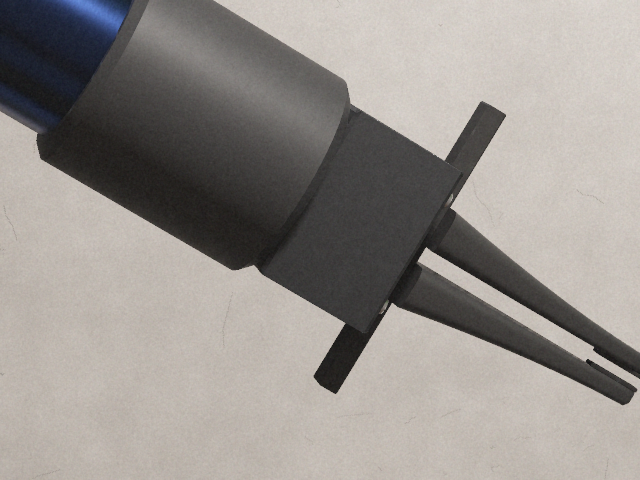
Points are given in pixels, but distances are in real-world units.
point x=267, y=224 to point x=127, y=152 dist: 42 millimeters.
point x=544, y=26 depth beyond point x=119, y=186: 285 millimeters.
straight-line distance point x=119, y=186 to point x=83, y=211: 284 millimeters.
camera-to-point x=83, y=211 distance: 1010 millimeters.
